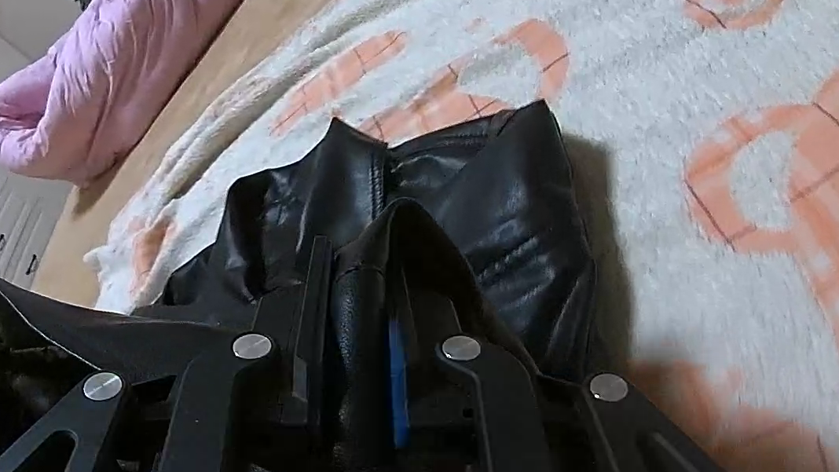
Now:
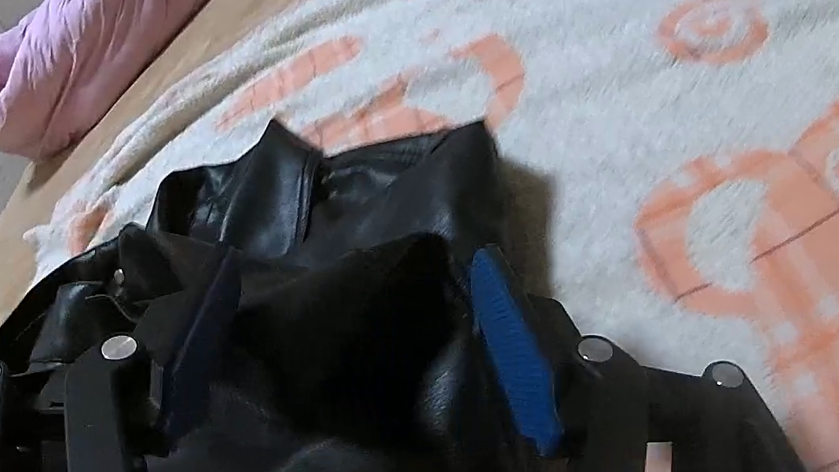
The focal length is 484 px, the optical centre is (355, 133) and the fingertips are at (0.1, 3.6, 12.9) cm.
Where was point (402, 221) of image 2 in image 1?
[481, 198]
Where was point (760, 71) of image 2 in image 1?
[780, 31]
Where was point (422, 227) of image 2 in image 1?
[499, 202]
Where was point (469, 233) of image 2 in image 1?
[542, 202]
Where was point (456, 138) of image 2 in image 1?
[520, 119]
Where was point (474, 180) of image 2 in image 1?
[542, 155]
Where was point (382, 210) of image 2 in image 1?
[461, 191]
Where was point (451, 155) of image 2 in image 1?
[518, 135]
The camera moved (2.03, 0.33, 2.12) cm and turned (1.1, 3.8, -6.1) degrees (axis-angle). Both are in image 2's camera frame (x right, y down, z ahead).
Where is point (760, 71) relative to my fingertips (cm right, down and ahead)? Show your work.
Same point in image 1: (780, 31)
Lens distortion: too large to triangulate
Depth by eye ≈ 16.1 cm
Right of the camera ≈ 18.5 cm
Down from the camera ≈ -2.9 cm
From the fingertips = (right, down, depth) - fingertips = (18.5, -2.9, 16.1) - (0.1, 3.6, 12.9) = (18.4, -6.5, 3.2) cm
Would the fingertips close on that exact spot? no
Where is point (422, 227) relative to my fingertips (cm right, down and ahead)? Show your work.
Same point in image 1: (499, 202)
Lens distortion: too large to triangulate
Depth by eye ≈ 18.6 cm
Right of the camera = (x - centre x) * depth / focal length = (422 - 355) * 18.6 / 484 = 2.6 cm
Down from the camera = (y - centre y) * depth / focal length = (227 - 133) * 18.6 / 484 = 3.6 cm
From the fingertips = (right, down, depth) - fingertips = (2.6, 3.6, 18.6) - (0.1, 3.6, 12.9) = (2.5, 0.0, 5.7) cm
Would the fingertips close on that exact spot? no
